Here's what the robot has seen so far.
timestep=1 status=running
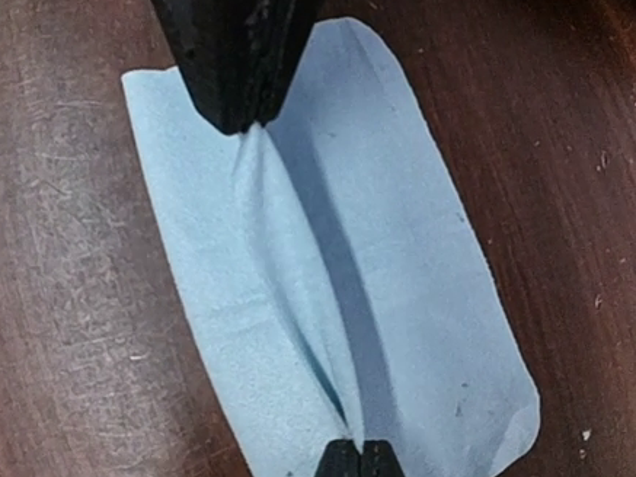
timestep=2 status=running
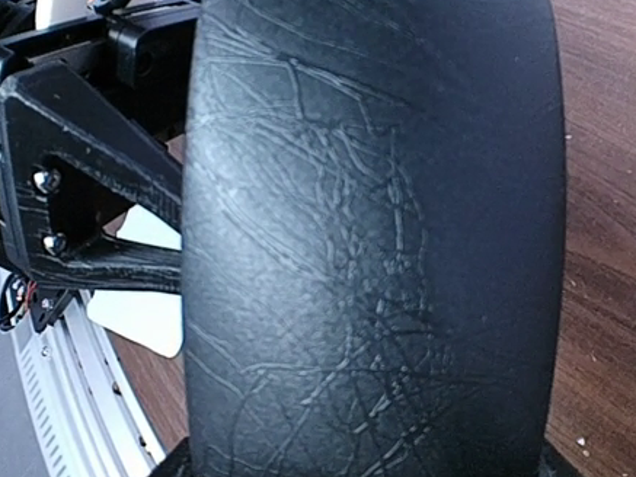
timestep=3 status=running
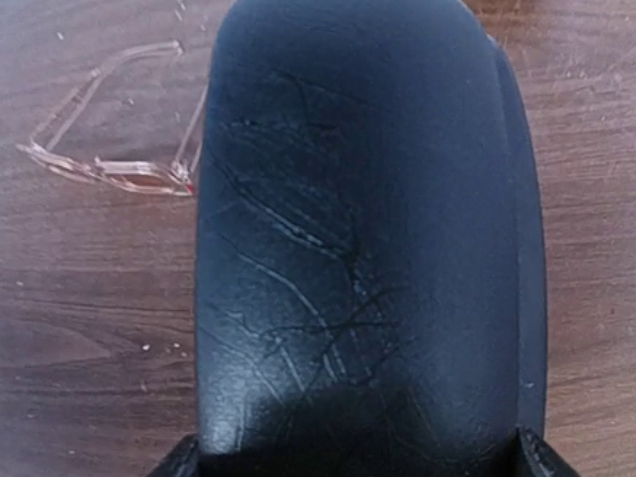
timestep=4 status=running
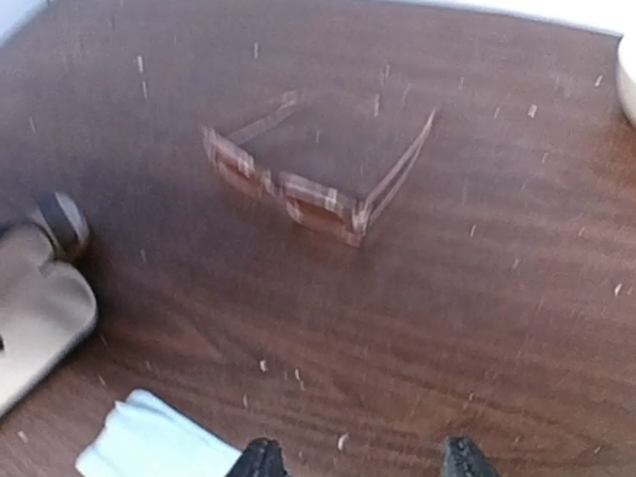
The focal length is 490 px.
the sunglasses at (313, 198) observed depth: 31.8 centimeters.
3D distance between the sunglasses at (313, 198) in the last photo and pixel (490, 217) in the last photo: 12.3 centimeters.
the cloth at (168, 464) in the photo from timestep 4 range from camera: 26.5 centimeters.
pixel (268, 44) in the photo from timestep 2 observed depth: 6.5 centimeters.
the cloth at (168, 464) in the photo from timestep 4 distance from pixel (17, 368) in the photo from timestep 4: 13.5 centimeters.
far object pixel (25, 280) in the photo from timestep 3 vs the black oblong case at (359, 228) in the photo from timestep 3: Pixel (25, 280) in the photo from timestep 3.
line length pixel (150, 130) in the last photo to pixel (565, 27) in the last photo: 43.6 centimeters.
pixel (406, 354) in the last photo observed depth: 28.4 centimeters.
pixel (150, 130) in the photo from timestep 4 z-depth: 43.7 centimeters.
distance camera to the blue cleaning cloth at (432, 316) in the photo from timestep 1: 12.4 centimeters.
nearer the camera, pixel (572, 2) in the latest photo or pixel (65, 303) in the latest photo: Pixel (65, 303) in the latest photo.
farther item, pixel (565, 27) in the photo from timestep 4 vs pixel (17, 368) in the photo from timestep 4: Pixel (565, 27) in the photo from timestep 4.
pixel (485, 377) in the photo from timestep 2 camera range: 6.6 centimeters.
